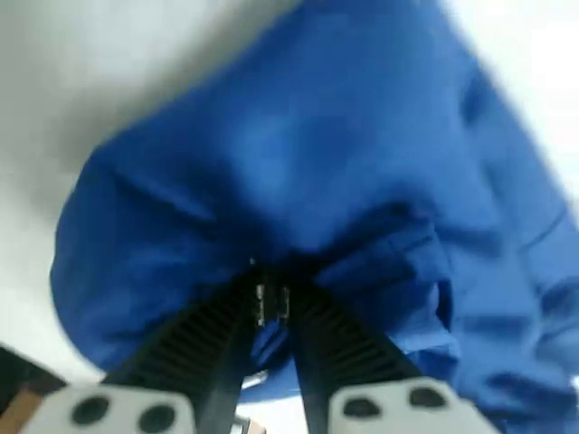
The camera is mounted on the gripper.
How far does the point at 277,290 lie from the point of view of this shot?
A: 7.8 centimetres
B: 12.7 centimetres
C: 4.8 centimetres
B
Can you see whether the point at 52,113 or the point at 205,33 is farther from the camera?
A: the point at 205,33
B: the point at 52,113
B
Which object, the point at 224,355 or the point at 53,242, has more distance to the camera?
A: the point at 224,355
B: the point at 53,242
B
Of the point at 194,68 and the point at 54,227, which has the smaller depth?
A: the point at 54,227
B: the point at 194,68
B
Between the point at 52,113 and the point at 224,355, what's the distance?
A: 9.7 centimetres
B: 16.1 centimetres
A
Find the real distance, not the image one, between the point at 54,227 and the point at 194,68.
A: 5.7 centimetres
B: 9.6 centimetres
B
